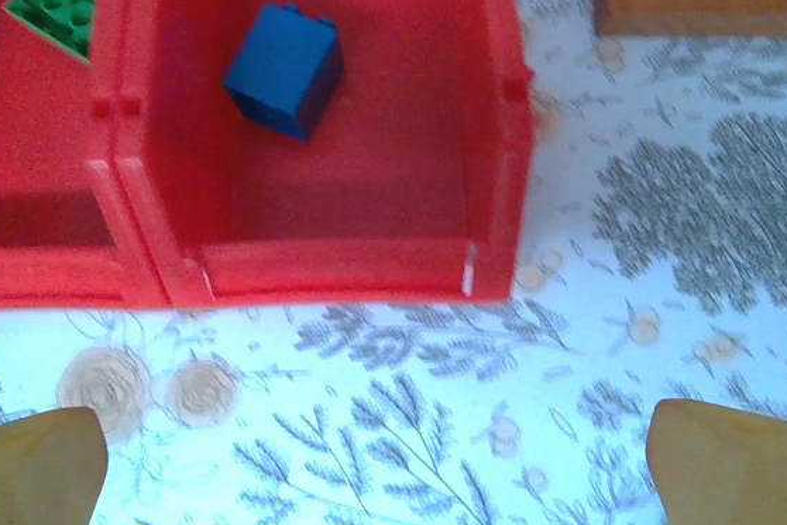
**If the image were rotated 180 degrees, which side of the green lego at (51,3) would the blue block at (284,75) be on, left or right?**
Left.

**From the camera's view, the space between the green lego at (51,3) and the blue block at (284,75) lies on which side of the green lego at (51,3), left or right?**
Right.

